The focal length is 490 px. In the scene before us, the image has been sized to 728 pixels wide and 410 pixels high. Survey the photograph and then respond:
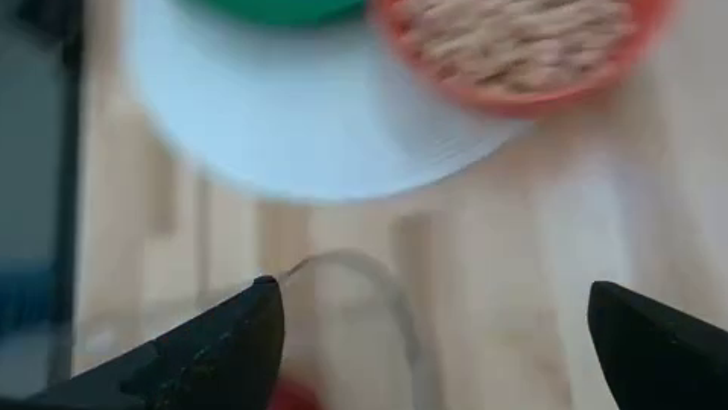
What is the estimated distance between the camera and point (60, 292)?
1.253ft

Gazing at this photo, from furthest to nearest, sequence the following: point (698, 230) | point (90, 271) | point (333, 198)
1. point (90, 271)
2. point (333, 198)
3. point (698, 230)

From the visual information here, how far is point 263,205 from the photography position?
351mm

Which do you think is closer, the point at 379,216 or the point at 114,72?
the point at 379,216

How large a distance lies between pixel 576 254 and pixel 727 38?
0.565 ft

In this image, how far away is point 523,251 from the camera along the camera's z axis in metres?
0.290

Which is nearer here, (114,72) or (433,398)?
(433,398)

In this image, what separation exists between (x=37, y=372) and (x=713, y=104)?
0.491 meters

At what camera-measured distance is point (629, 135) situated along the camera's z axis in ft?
0.973

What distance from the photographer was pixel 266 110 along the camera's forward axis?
36.1 cm

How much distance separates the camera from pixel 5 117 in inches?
18.01

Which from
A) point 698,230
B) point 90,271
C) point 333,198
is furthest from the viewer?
point 90,271

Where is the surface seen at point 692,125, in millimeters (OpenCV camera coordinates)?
(200, -49, 289)

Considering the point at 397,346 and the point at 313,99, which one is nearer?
the point at 397,346

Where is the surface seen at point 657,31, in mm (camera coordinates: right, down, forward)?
(143, -85, 233)

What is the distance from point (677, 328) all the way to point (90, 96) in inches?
18.56

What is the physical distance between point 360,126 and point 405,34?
7.3cm

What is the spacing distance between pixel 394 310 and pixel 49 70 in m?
0.386

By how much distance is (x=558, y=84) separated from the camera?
272 mm

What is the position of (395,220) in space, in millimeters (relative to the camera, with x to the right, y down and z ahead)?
(21, 11, 323)

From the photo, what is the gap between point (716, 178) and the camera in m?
0.276

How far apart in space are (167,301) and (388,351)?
0.164 m

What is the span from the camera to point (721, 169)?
0.906 feet
